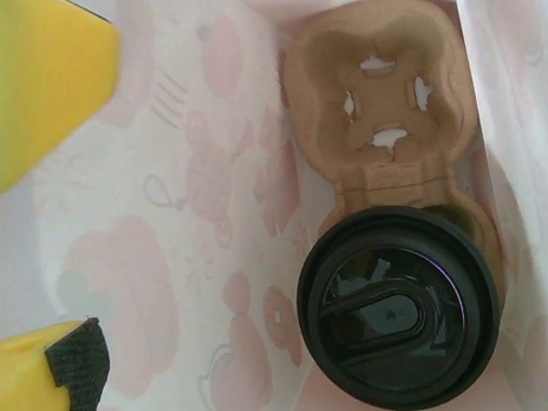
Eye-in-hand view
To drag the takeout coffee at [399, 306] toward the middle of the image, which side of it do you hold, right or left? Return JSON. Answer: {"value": "left"}
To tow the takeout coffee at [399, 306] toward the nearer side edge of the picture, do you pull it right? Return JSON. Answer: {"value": "yes"}
